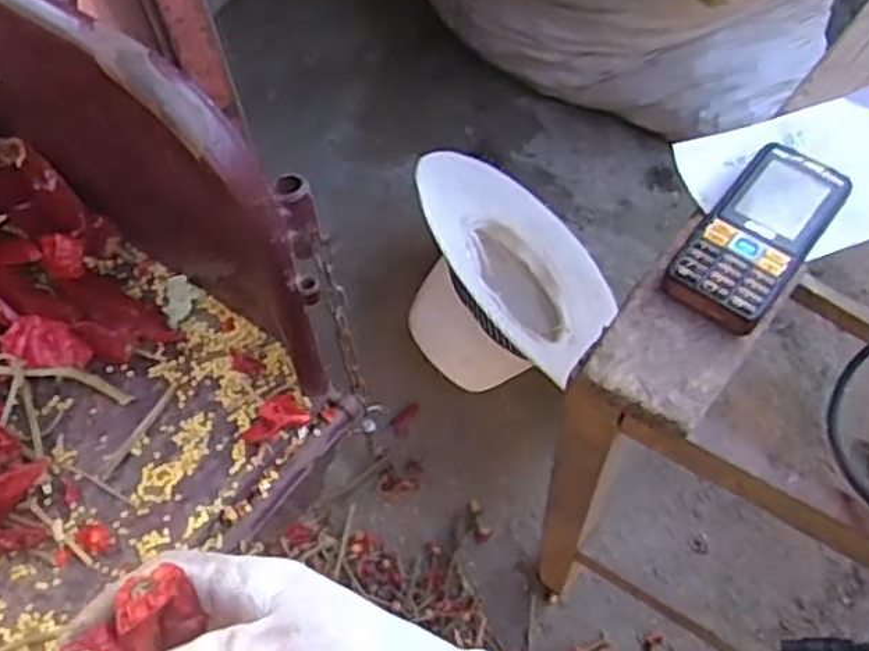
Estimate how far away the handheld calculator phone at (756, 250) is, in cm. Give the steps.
Edge pixels: (813, 159), (698, 314)
Real size across the view ≈ 11.3 cm
Apparent size = √((813 − 698)² + (314 − 159)²) = 193 px
Focal length ≈ 800 px
Distance from the camera = focal length × real size / apparent size = 800 × 11.3 / 193 = 46.8 cm
